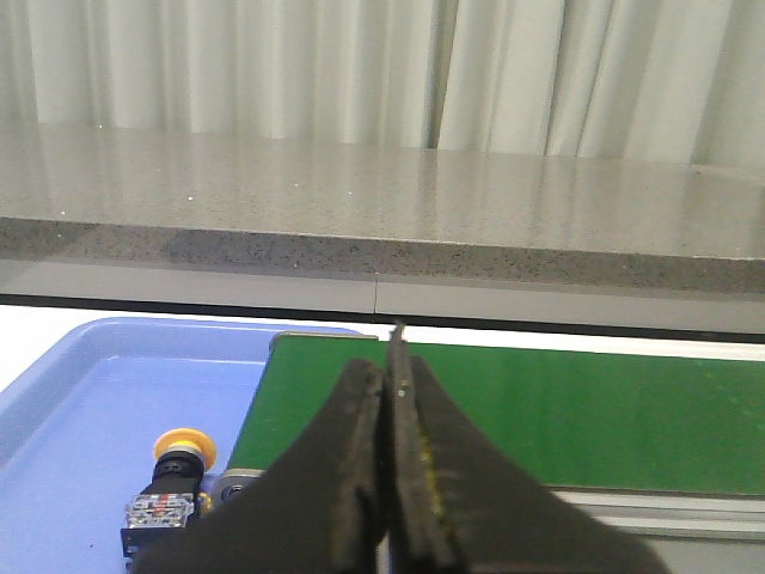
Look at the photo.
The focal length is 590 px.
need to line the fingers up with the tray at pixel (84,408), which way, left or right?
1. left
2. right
1. left

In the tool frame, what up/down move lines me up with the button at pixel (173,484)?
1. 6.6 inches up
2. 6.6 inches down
2. 6.6 inches down

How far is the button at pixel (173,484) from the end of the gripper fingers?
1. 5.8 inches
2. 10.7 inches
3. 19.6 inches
2. 10.7 inches

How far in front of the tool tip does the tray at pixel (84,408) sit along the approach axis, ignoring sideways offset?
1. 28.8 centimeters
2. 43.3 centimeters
1. 28.8 centimeters

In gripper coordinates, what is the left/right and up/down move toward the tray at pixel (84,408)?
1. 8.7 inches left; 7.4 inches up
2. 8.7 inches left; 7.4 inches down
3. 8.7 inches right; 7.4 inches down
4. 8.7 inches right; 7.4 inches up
2. 8.7 inches left; 7.4 inches down

